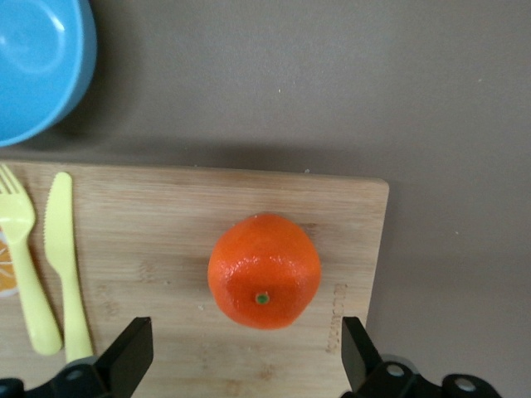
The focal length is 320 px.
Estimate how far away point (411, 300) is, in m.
0.279
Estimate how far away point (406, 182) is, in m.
0.249
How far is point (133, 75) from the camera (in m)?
0.220
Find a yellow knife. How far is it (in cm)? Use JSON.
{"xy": [65, 258], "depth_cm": 23.8}
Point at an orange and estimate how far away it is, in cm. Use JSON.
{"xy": [264, 270], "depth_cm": 19.0}
